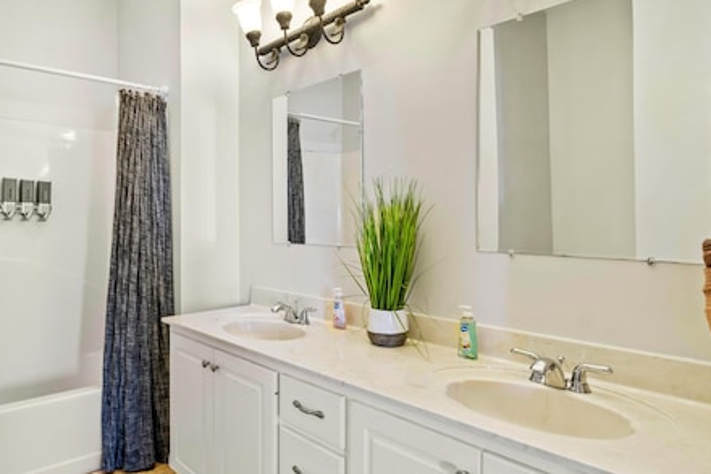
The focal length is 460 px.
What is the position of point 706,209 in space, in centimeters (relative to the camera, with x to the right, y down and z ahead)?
(81, -6, 122)

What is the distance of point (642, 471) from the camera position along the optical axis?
0.87 m

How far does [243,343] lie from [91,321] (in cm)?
158

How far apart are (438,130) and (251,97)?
47.8 inches

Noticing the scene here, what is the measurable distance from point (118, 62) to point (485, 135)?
2504 millimetres

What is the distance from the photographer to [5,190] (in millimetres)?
2344

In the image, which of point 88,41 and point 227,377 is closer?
point 227,377

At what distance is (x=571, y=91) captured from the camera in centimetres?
142

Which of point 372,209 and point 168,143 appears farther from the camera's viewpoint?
point 168,143

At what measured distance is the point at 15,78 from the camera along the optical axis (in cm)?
245

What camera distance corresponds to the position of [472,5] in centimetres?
160

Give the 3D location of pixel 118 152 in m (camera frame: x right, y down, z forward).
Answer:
(-1.25, -0.44, 2.30)

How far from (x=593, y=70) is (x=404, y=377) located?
99 cm

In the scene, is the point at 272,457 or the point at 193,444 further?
the point at 193,444

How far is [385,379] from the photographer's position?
1306 millimetres

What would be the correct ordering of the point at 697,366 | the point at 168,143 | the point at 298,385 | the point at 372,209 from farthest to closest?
the point at 168,143 > the point at 372,209 > the point at 298,385 > the point at 697,366

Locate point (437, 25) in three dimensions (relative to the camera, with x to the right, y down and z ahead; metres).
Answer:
(0.28, -0.74, 1.69)

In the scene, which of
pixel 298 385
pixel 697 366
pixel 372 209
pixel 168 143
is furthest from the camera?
pixel 168 143

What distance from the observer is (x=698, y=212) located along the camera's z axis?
123 centimetres

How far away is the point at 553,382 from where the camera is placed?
51.2 inches

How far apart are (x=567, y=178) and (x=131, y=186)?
6.33 feet

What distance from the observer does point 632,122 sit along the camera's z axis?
132cm

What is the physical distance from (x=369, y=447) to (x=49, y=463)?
5.79 ft
